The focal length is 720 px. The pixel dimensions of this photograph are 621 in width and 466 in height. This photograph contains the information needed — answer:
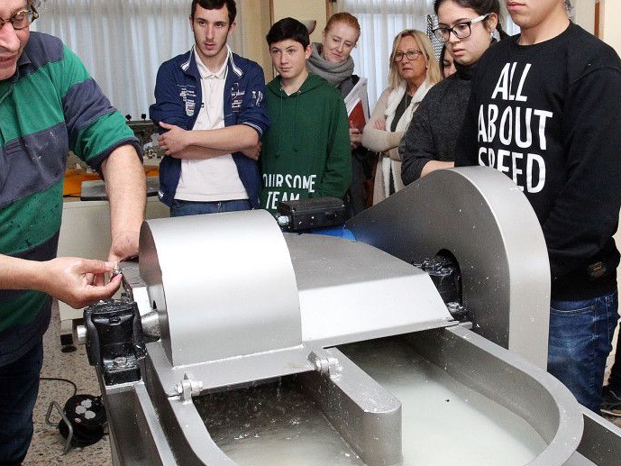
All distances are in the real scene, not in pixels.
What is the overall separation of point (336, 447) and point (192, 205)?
6.31ft

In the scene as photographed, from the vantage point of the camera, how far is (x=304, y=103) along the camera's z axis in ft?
8.89

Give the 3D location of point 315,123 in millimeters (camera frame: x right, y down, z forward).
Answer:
(19, -414, 2694)

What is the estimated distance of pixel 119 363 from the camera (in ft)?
2.72

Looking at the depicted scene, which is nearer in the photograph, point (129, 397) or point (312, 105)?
point (129, 397)

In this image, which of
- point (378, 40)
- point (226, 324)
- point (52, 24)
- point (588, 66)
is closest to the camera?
point (226, 324)

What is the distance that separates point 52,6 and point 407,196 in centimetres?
551

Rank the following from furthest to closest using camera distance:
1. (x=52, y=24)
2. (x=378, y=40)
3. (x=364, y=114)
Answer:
(x=378, y=40)
(x=52, y=24)
(x=364, y=114)

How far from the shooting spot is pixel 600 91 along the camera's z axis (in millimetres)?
1206

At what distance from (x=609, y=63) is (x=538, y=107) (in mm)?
142

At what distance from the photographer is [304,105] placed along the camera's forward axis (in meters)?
2.71

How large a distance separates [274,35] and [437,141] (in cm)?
98

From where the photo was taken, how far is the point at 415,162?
6.34ft

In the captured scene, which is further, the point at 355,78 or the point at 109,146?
the point at 355,78

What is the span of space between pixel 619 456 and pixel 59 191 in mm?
1065

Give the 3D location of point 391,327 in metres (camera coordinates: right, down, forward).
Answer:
(0.10, 0.11, 0.85)

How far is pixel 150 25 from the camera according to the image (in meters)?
6.09

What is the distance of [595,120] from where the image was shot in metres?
1.20

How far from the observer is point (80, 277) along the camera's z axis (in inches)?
38.3

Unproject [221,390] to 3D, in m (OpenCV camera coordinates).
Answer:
(-0.10, 0.18, 0.83)

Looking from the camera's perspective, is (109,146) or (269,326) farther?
(109,146)

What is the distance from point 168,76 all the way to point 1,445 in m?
1.50

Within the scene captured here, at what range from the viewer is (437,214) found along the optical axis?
3.27 feet
